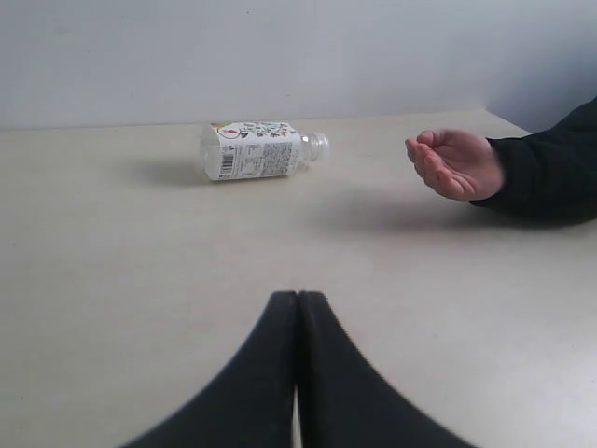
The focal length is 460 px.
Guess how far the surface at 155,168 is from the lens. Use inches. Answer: approx. 22.1 inches
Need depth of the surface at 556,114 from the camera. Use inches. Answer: approx. 48.1 inches
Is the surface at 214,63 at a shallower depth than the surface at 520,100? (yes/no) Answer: yes
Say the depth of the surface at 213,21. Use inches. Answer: approx. 24.5 inches
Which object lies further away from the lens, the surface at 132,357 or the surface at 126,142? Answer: the surface at 126,142
